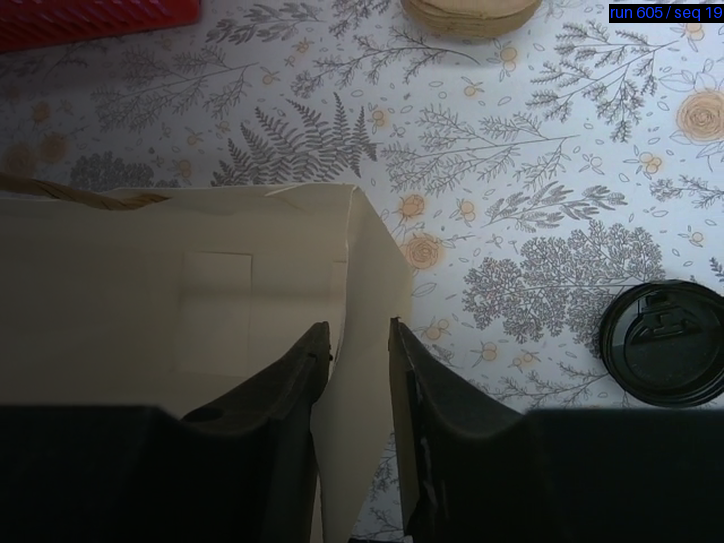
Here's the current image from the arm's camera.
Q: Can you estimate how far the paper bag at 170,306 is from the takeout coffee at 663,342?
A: Going straight from the takeout coffee at 663,342 to the paper bag at 170,306 covers 38.3 centimeters.
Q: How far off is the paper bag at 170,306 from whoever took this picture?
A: The paper bag at 170,306 appears at a camera distance of 37.0 centimeters.
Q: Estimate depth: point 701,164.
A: Measured from the camera, point 701,164 is 33.7 centimeters away.
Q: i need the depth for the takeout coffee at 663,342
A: Relative to the camera, the takeout coffee at 663,342 sits at a depth of 31.9 centimeters.
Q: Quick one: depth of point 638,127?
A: From the viewpoint of this photo, point 638,127 is 34.5 centimeters away.
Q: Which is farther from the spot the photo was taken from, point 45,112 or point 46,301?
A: Between point 45,112 and point 46,301, the greater distance from the camera belongs to point 45,112.
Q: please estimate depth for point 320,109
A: The camera is separated from point 320,109 by 38.6 centimeters.
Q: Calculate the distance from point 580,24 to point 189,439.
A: Measured point to point, point 580,24 and point 189,439 are 42.7 centimeters apart.
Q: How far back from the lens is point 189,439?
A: The range from the camera to point 189,439 is 4.0 centimeters.
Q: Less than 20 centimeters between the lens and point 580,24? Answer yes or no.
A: no
